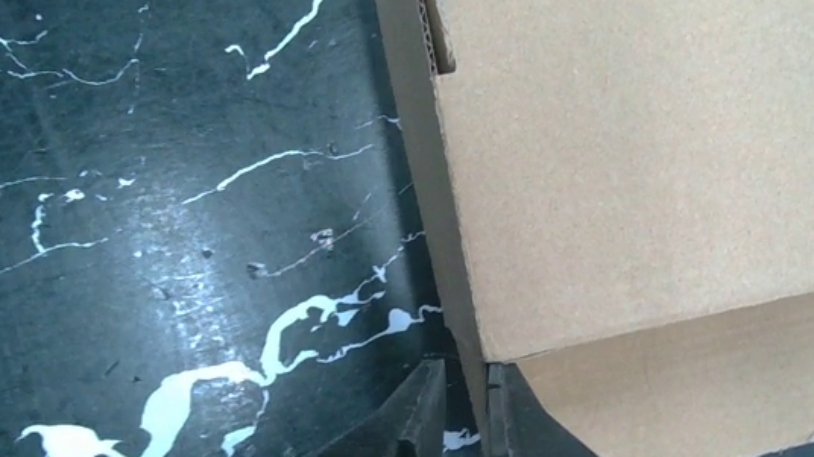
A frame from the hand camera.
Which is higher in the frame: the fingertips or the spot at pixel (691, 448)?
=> The fingertips.
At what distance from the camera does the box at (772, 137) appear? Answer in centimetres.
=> 14.7
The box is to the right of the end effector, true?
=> Yes.
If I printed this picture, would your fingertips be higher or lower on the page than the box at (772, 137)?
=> Lower.
